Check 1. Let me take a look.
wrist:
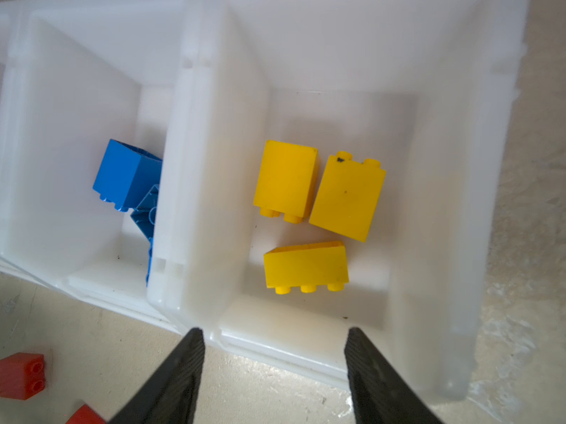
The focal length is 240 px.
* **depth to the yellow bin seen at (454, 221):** 3.4 inches
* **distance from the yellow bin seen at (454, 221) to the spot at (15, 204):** 8.9 inches
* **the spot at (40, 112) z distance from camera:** 5.5 inches
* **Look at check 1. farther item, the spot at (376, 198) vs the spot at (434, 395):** the spot at (376, 198)
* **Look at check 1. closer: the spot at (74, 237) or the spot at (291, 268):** the spot at (291, 268)
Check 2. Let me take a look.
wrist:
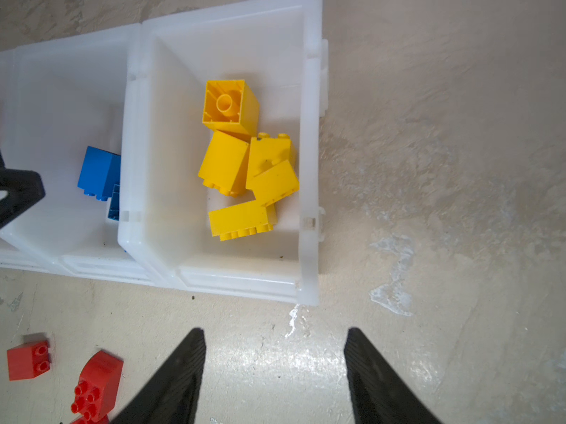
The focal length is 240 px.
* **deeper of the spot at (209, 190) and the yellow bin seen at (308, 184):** the spot at (209, 190)
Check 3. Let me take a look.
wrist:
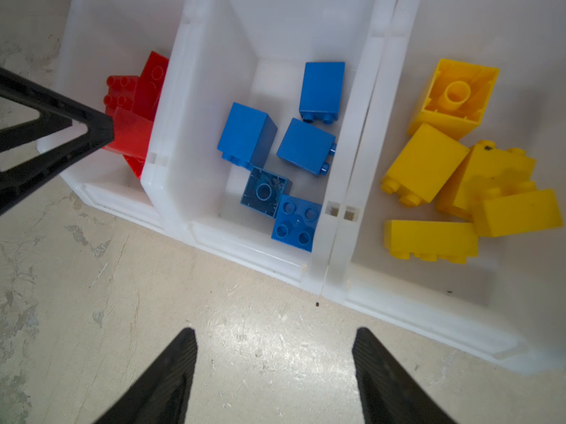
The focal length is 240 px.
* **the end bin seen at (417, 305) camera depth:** 5.8 inches
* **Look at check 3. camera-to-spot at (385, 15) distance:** 4.9 inches
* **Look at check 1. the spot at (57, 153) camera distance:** 6.0 inches
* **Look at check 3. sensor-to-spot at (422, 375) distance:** 7.2 inches
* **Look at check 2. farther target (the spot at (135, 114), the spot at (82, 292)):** the spot at (82, 292)
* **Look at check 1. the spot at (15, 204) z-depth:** 5.4 inches
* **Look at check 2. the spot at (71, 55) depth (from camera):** 6.9 inches
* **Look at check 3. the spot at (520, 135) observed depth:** 6.8 inches
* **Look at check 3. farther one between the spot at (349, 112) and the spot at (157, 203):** the spot at (157, 203)
